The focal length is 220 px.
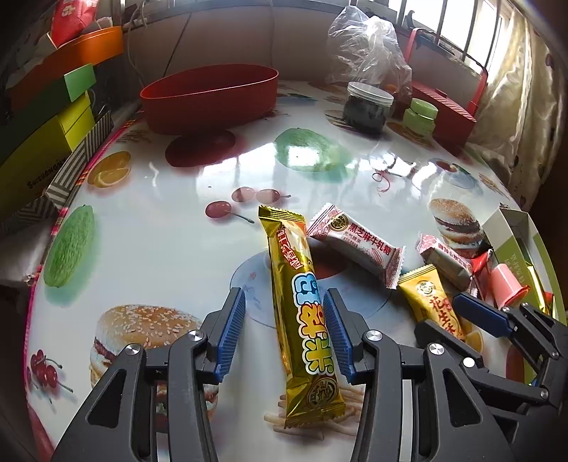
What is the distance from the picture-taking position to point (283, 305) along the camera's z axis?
0.358 feet

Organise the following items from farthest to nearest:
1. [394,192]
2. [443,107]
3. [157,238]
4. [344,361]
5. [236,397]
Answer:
1. [443,107]
2. [394,192]
3. [157,238]
4. [236,397]
5. [344,361]

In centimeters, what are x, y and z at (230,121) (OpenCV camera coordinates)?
(-6.4, -14.5, 23.6)

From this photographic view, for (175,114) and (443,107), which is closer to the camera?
(175,114)

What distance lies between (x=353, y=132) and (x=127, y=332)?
1.074 feet

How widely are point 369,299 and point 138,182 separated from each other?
229mm

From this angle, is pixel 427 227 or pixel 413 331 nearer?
pixel 413 331

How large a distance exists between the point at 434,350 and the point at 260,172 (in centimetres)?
18.7

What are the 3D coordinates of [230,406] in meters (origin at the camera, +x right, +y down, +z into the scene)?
(-0.028, 0.092, 0.092)

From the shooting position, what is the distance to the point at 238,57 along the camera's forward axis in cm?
35.8

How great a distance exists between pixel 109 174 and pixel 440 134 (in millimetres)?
564

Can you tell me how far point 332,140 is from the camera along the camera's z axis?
242mm

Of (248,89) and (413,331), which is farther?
(248,89)

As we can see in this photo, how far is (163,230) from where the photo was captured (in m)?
0.15

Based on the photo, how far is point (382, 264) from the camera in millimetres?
132

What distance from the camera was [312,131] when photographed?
25.0cm

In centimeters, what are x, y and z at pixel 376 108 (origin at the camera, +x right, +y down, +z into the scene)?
(13.3, -18.5, 24.8)

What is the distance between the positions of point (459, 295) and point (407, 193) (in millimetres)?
122

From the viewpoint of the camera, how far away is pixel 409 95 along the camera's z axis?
12.14 inches

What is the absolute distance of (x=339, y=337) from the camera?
8.4 cm

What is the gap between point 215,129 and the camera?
0.778 ft

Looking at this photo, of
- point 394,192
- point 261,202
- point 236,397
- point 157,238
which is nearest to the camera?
point 236,397

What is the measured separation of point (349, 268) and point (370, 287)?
2.0 cm
